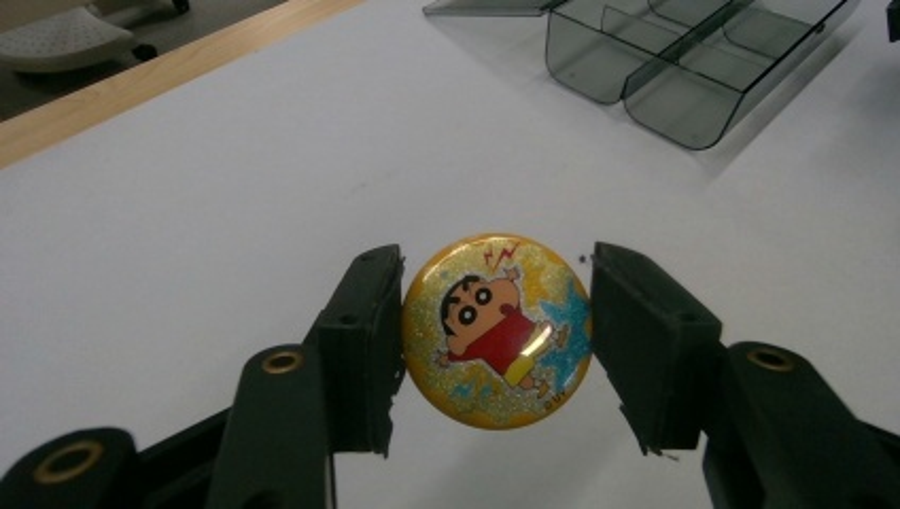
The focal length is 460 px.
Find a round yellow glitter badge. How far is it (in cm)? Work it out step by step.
Pixel: (495, 306)
Edges: (495, 236), (495, 427)
Apparent size = 427 − 236 = 191 px
True size ≈ 3.7 cm
Depth = focal length × true size / apparent size = 460 × 3.7 / 191 = 8.9 cm
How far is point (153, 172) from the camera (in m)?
0.272
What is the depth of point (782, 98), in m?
0.284
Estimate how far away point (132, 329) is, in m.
0.211
